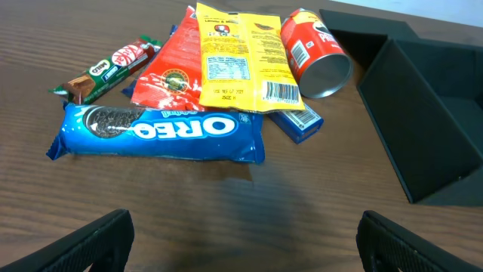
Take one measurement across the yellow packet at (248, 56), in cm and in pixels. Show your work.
Physical span ≈ 9.3 cm
Edges: (201, 58), (285, 55)
Apparent span = √((285 - 201)² + (58 - 55)²) = 84 px
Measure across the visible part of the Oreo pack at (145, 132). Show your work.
Physical span ≈ 17.0 cm
Edges: (59, 131), (261, 134)
Apparent span = √((261 - 59)² + (134 - 131)²) = 202 px
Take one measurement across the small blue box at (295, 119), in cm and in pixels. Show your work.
Physical span ≈ 4.1 cm
Edges: (284, 131), (309, 106)
Apparent span = √((309 - 284)² + (131 - 106)²) = 35 px
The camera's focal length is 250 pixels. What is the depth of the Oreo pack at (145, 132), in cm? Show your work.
Distance from the camera = focal length × physical span / apparent span = 250 × 17.0 / 202 = 21.0 cm
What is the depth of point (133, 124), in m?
0.208
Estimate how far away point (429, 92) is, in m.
0.235
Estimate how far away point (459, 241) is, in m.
0.233
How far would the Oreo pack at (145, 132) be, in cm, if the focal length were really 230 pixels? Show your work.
Distance from the camera = focal length × physical span / apparent span = 230 × 17.0 / 202 = 19.4 cm
